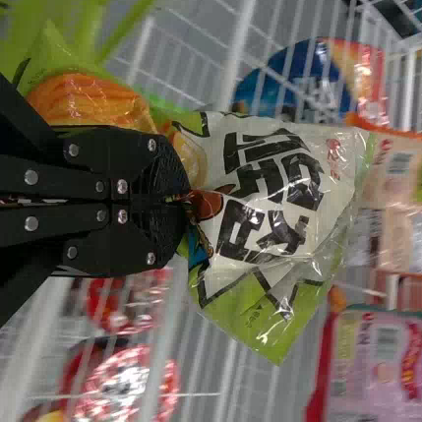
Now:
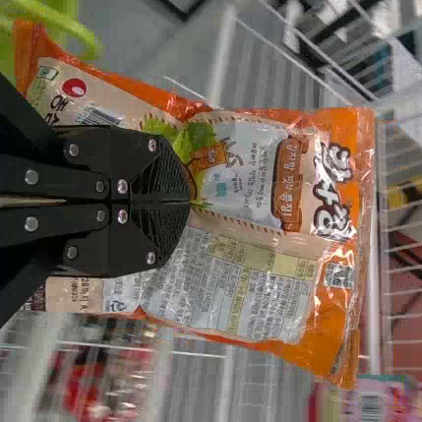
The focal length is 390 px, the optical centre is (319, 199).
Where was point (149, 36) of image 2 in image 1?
out of view
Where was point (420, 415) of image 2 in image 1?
out of view
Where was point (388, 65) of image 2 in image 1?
out of view
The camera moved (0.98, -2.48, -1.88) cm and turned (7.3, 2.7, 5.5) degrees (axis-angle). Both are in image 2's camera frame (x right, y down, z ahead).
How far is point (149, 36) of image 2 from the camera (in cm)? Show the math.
Match in image 1: out of view, so can't triangulate
Depth ≈ 145.8 cm
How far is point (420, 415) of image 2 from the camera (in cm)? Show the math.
Match in image 1: out of view, so can't triangulate
Depth ≈ 29.9 cm
